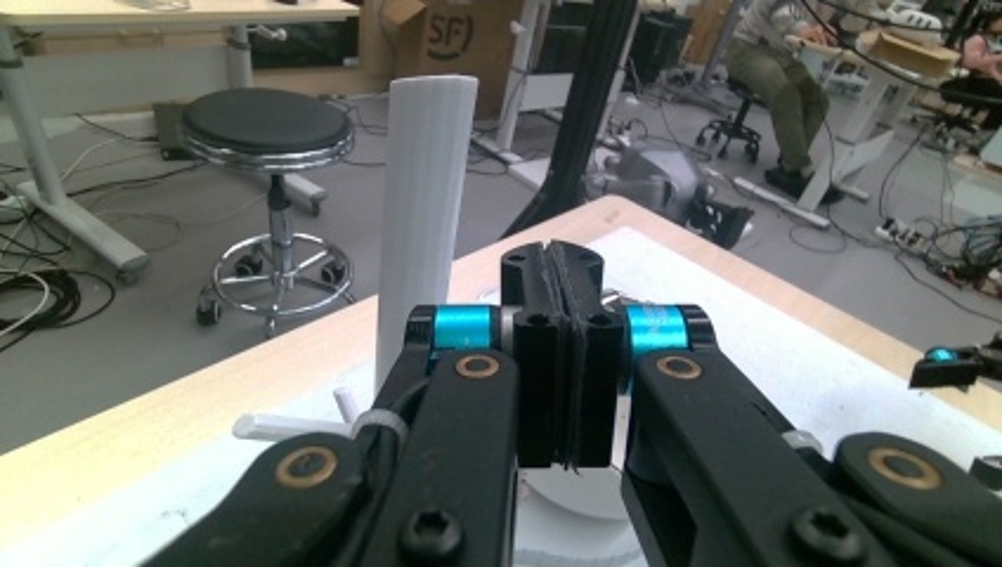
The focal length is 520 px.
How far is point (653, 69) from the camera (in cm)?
404.8
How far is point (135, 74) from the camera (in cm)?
138.0
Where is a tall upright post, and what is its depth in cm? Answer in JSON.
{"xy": [424, 213], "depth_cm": 13.2}
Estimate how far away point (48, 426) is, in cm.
93.0
